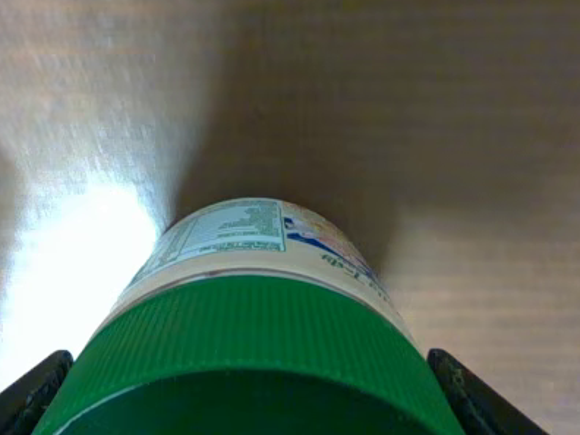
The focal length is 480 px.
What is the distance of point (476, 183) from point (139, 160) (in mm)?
92

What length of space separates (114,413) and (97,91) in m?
0.090

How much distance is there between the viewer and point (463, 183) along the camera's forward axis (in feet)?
0.439

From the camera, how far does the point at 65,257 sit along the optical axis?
13.2cm

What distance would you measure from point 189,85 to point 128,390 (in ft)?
0.279

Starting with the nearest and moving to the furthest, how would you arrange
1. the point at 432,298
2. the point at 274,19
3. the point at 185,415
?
the point at 185,415
the point at 274,19
the point at 432,298

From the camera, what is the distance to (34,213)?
5.04 inches

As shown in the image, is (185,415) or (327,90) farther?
(327,90)

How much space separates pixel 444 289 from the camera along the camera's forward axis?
0.141 metres

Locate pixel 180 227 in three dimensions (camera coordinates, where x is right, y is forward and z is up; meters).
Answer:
(-0.028, 0.121, -0.003)

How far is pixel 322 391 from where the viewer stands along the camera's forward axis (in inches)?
2.42

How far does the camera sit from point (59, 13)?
11.6 cm

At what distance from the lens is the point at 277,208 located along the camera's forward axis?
0.120 meters

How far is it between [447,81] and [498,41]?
0.015m

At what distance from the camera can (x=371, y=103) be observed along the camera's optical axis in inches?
4.99

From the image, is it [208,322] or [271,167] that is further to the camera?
[271,167]

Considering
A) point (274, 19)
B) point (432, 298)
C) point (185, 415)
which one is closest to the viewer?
point (185, 415)

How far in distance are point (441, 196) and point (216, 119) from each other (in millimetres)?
65

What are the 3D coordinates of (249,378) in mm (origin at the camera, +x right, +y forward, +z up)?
(-5, 61, -21)

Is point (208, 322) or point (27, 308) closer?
point (208, 322)

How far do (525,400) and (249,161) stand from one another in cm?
11.3

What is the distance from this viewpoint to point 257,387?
6.1 cm

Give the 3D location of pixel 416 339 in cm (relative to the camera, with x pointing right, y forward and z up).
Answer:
(3.7, 14.5, -3.6)
